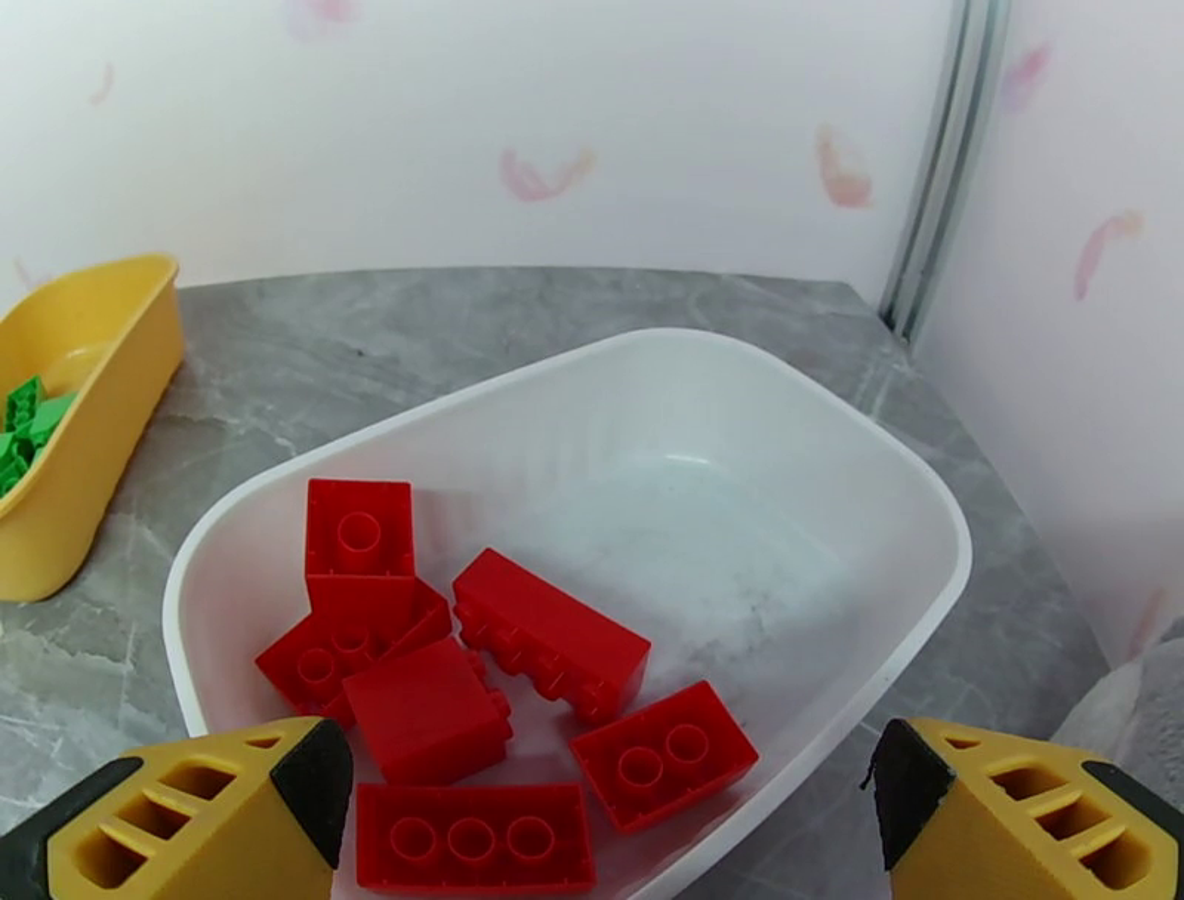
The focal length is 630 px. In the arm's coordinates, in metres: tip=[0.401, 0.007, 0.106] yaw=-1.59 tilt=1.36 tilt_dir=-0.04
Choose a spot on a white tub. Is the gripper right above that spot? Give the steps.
White tub: pixel (668, 472)
Where the gripper would land: (589, 858)
Offset right in the picture: about 0.035 m
Offset up in the picture: about 0.173 m
Picture right, in the arm's axes = (cos(yaw), sin(yaw)) = (cos(-1.59), sin(-1.59)) = (-0.019, -1.000)
Picture up, in the arm's axes = (-sin(yaw), cos(yaw)) = (1.000, -0.019)
Move = offset right * picture right + offset up * picture up = 0.035 * (-0.019, -1.000) + 0.173 * (1.000, -0.019) = (0.172, -0.038) m
Target = tip + move = (0.401, 0.007) + (0.172, -0.038) = (0.573, -0.031) m
Length of the move = sqrt(0.172^2 + (-0.038)^2) = 0.176 m
Lined up (within 0.02 m)? 0.176 >= 0.02, so no
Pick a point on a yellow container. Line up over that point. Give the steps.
Yellow container: pixel (96, 332)
Where the gripper would land: (589, 858)
Offset right in the picture: about -0.355 m
Offset up in the picture: about 0.260 m
Picture right, in the arm's axes = (cos(yaw), sin(yaw)) = (cos(-1.59), sin(-1.59)) = (-0.019, -1.000)
Picture up, in the arm's axes = (-sin(yaw), cos(yaw)) = (1.000, -0.019)
Move = offset right * picture right + offset up * picture up = -0.355 * (-0.019, -1.000) + 0.260 * (1.000, -0.019) = (0.267, 0.350) m
Target = tip + move = (0.401, 0.007) + (0.267, 0.350) = (0.668, 0.357) m
Length of the move = sqrt(0.267^2 + 0.350^2) = 0.440 m
Lined up before the move (within 0.02 m)? 0.440 >= 0.02, so no
